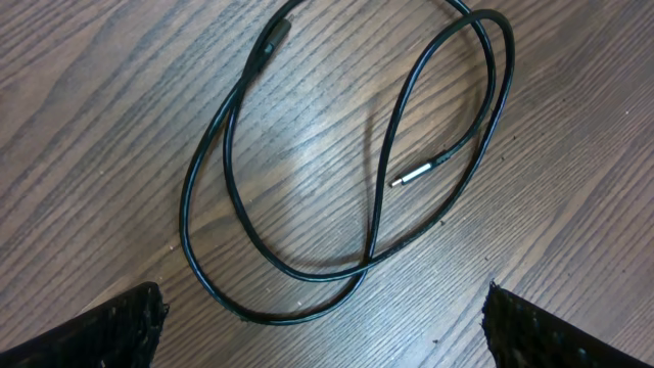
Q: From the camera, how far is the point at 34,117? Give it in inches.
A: 7.2 in
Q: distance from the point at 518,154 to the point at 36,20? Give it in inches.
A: 12.3 in
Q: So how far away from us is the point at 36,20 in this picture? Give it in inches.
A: 7.1 in
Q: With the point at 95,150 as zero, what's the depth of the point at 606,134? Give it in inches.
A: 2.6 in
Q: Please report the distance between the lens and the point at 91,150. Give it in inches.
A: 7.4 in
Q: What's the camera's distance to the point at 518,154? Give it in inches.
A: 9.5 in
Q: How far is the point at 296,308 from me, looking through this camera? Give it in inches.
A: 8.6 in
